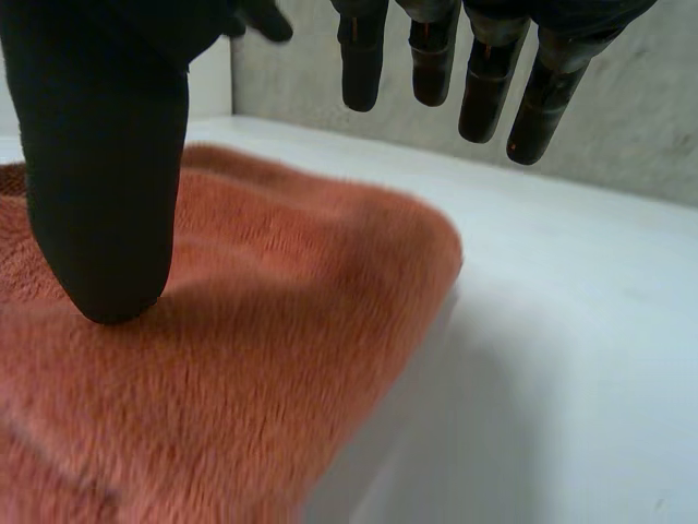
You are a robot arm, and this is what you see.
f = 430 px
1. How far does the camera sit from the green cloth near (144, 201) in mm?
not in the image
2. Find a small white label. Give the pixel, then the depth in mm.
small white label not visible
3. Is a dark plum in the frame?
no
